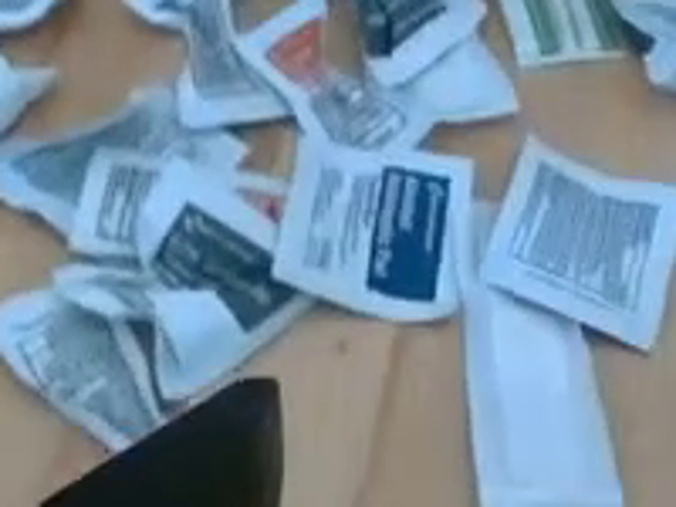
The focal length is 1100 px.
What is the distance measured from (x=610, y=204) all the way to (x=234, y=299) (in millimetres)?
108

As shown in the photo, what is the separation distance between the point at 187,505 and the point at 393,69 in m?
0.25

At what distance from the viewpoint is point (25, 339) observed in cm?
27.4

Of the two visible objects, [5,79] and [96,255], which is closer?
[96,255]

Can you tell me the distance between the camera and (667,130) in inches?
12.54

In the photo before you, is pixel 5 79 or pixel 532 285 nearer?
pixel 532 285

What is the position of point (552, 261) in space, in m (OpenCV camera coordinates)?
(0.058, 0.002, 0.288)

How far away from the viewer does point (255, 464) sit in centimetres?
9.3

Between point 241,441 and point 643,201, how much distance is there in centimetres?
23.6

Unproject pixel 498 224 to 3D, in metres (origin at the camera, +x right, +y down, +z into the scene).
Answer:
(0.043, -0.008, 0.290)

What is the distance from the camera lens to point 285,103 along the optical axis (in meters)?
0.31

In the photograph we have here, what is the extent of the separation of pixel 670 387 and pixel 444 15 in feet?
0.42

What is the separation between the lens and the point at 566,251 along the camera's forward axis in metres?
0.29

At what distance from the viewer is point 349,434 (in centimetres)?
26.8

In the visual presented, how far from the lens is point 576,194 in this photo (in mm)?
299

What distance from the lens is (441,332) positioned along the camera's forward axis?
28.2 cm

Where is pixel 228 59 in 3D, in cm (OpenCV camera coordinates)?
(-3.1, -5.6, 31.5)

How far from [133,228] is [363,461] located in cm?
8.5

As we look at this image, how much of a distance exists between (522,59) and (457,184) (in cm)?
5.4

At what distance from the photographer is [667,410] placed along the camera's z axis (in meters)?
0.27
